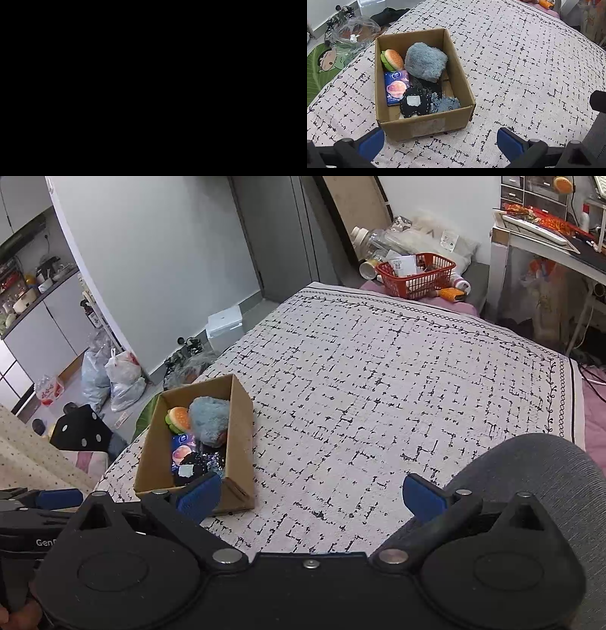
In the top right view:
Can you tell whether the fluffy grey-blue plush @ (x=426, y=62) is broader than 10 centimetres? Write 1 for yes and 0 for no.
0
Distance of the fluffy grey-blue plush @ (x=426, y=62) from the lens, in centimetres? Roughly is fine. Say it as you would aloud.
Thirty-six centimetres.
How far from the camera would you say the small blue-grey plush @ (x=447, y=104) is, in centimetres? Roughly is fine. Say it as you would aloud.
Thirty-six centimetres.
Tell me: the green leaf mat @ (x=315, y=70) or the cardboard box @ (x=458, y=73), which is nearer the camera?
The cardboard box.
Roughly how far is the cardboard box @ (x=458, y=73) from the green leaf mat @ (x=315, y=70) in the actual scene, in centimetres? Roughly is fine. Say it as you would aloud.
One hundred three centimetres.
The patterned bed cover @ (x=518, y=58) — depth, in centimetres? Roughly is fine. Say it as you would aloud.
Forty-eight centimetres.
